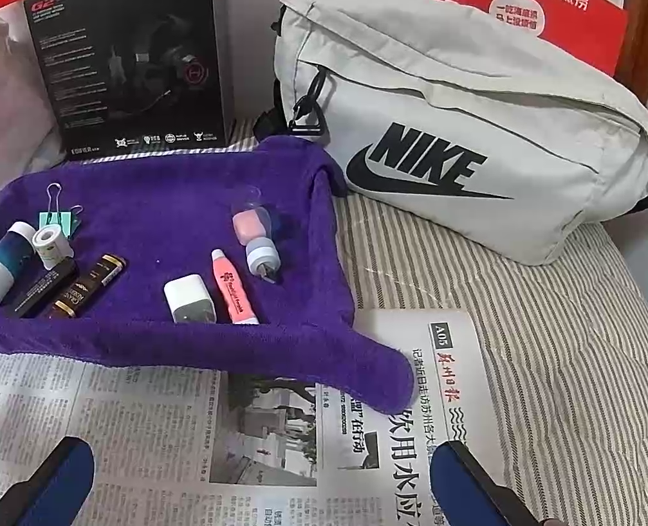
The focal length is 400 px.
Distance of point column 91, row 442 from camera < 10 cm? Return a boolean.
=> false
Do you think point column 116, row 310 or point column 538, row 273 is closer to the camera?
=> point column 116, row 310
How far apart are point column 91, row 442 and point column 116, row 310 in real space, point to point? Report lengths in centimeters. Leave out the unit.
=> 10.2
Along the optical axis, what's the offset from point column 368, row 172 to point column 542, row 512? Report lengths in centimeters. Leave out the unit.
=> -16.7
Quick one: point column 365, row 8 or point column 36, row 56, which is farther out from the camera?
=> point column 36, row 56
